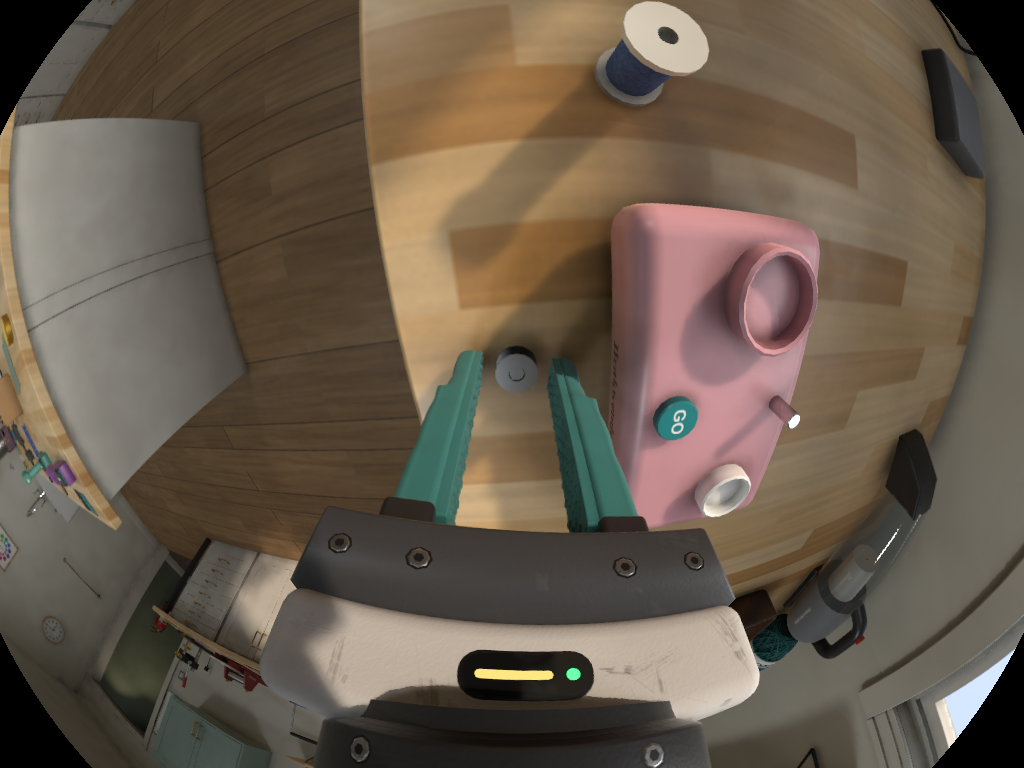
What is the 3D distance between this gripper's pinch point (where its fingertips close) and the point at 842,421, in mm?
283

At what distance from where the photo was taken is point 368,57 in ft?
0.33

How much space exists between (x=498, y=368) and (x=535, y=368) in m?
0.02

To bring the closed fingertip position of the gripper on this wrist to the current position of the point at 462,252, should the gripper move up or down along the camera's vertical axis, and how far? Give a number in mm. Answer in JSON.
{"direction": "up", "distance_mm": 53}

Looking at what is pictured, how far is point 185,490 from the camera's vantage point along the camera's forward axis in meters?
1.62

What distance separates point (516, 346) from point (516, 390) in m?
0.02

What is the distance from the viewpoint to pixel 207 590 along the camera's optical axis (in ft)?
4.82

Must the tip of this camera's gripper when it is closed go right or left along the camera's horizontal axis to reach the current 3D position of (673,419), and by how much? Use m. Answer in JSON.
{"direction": "right", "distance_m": 0.064}

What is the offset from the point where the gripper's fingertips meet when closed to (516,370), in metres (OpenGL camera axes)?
(0.000, 0.000, 0.003)

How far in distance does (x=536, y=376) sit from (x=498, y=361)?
2.2 centimetres

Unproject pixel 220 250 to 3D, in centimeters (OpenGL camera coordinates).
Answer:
(-112.6, 51.6, -91.5)

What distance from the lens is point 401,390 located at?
1.19 metres

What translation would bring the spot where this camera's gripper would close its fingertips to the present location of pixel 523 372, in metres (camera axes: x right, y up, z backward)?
(0.004, -0.001, 0.003)

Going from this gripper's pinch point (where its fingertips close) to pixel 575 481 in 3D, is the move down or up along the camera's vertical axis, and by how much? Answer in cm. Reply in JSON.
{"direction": "down", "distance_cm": 3.5}

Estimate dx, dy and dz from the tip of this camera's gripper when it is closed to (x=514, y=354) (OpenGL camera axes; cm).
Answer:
(-0.1, 0.7, 0.8)

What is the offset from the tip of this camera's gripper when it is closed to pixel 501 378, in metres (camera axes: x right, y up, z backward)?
(-0.007, -0.004, 0.002)

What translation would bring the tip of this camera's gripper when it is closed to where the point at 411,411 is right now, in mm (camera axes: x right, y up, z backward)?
(-375, -109, -1066)

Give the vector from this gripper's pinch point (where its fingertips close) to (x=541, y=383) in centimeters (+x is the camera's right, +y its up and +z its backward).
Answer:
(1.4, -0.7, -1.2)

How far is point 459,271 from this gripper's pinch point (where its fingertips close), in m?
0.06

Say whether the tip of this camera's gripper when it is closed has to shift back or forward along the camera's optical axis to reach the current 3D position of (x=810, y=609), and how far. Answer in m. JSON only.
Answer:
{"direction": "forward", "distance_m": 0.123}
